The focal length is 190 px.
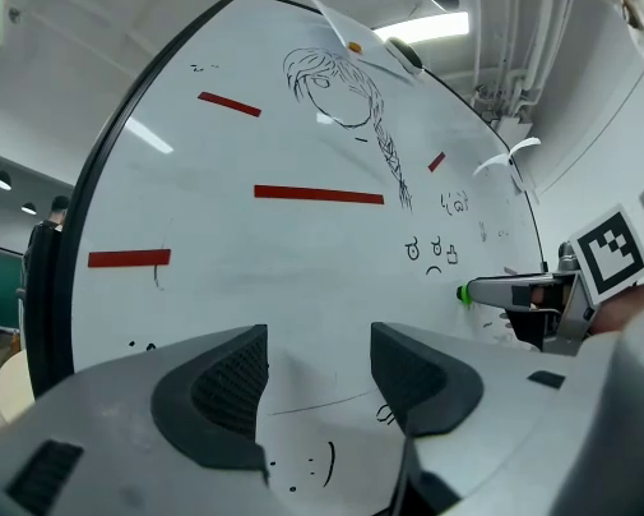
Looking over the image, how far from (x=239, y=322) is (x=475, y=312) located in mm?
296

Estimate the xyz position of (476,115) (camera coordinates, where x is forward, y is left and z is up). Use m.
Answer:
(0.482, -0.580, 0.504)

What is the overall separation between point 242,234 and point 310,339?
9.1 centimetres

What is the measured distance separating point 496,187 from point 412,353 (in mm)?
559

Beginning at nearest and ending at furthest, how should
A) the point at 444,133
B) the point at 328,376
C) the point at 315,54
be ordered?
the point at 328,376 → the point at 315,54 → the point at 444,133

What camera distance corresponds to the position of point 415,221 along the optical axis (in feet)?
0.67

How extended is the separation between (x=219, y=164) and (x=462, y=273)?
306mm

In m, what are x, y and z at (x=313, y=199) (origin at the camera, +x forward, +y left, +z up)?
(0.157, 0.008, 0.049)

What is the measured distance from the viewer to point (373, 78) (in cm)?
23.5

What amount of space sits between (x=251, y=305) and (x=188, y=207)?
0.08m

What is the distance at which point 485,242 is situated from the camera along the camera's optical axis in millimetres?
280

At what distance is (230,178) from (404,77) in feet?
1.43

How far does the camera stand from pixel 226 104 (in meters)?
0.14

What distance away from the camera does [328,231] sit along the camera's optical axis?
0.16m

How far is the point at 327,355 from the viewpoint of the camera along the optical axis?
0.470 ft

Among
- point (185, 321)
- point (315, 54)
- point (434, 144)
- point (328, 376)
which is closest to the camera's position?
point (185, 321)

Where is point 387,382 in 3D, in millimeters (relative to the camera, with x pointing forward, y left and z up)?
(84, -31, -60)

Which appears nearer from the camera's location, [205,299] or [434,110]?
[205,299]

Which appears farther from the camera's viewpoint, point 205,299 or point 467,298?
point 467,298

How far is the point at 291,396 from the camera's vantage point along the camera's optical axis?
128 millimetres

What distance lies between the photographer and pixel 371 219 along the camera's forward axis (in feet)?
0.59

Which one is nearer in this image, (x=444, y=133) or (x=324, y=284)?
(x=324, y=284)

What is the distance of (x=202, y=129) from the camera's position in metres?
0.12
